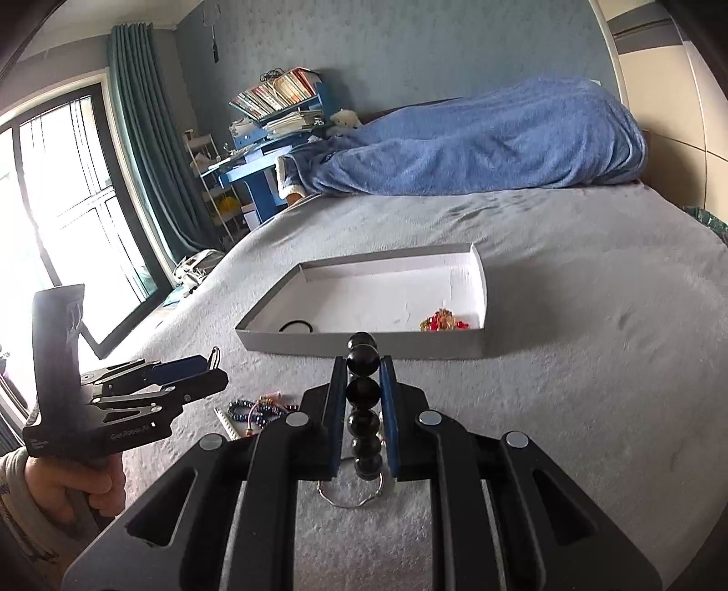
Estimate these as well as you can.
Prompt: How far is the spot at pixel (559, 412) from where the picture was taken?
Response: Roughly 16.5 centimetres from the viewpoint.

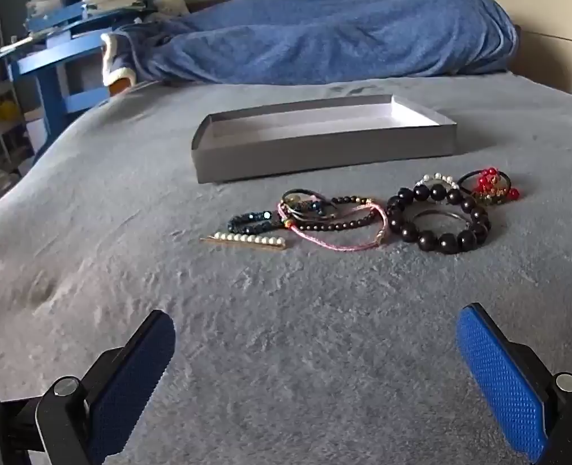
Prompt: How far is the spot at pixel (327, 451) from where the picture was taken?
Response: Roughly 11.6 centimetres from the viewpoint.

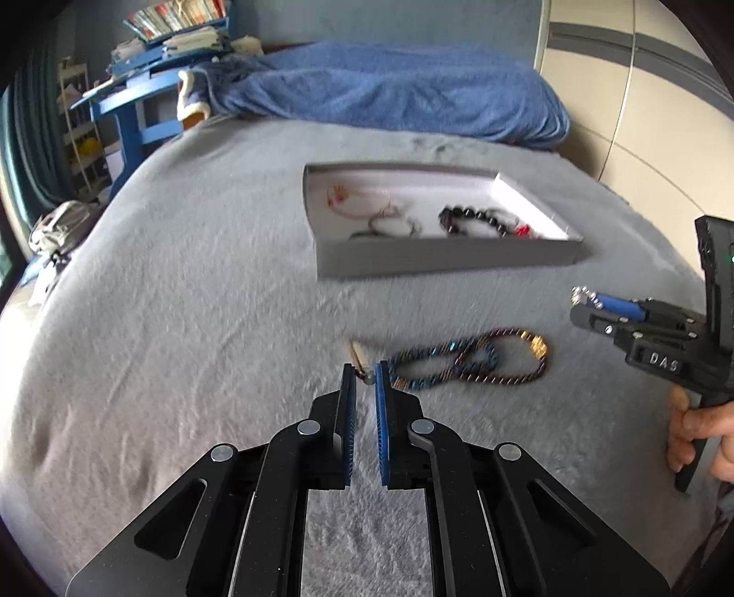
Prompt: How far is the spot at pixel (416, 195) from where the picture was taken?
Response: Roughly 34.0 centimetres from the viewpoint.

